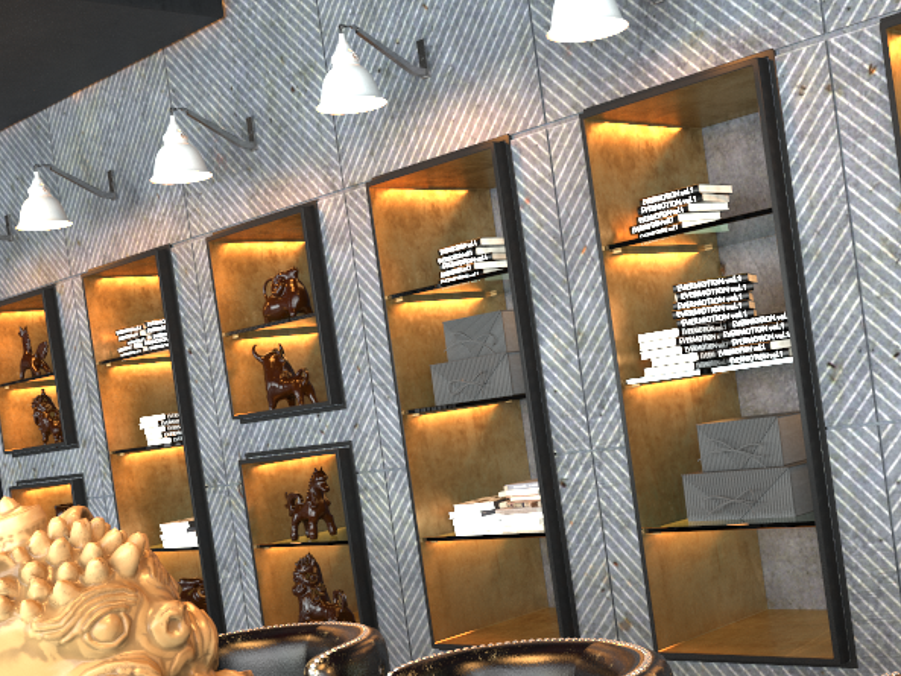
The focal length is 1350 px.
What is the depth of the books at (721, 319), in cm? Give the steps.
Opposite edges: (677, 323), (755, 311)
Real span ≈ 25.7 cm
Apparent span = sqrt((755 - 677)^2 + (323 - 311)^2) = 79 px
Distance from the camera = focal length * real span / apparent span = 1350 * 25.7 / 79 = 439.2 cm
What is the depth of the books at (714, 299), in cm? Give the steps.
Opposite edges: (677, 304), (751, 295)
Real span ≈ 24.4 cm
Apparent span = sqrt((751 - 677)^2 + (304 - 295)^2) = 75 px
Distance from the camera = focal length * real span / apparent span = 1350 * 24.4 / 75 = 439.2 cm
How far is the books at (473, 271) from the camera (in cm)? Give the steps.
Opposite edges: (439, 274), (507, 266)
Real span ≈ 25.7 cm
Apparent span = sqrt((507 - 439)^2 + (274 - 266)^2) = 68 px
Distance from the camera = focal length * real span / apparent span = 1350 * 25.7 / 68 = 510.2 cm
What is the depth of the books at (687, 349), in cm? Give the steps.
Opposite edges: (640, 348), (721, 350)
Real span ≈ 26.7 cm
Apparent span = sqrt((721 - 640)^2 + (350 - 348)^2) = 81 px
Distance from the camera = focal length * real span / apparent span = 1350 * 26.7 / 81 = 445.0 cm
